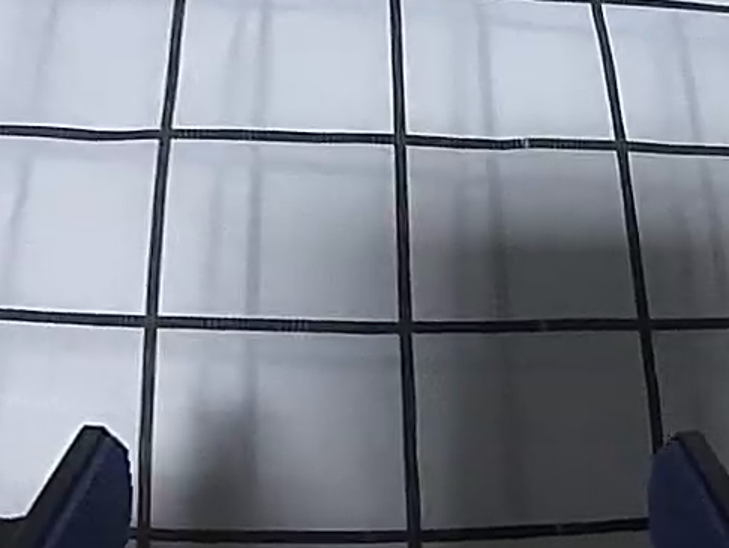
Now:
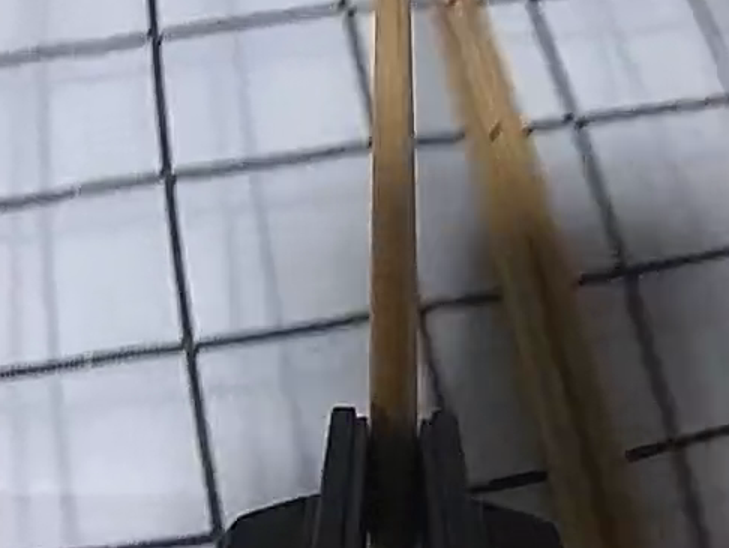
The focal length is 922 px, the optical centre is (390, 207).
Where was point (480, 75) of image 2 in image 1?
out of view
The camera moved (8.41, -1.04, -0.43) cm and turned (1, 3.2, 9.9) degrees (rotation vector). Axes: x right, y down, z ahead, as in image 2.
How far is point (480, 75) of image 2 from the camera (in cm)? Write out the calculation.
In image 1: out of view, so can't triangulate
Estimated depth ≈ 21.5 cm
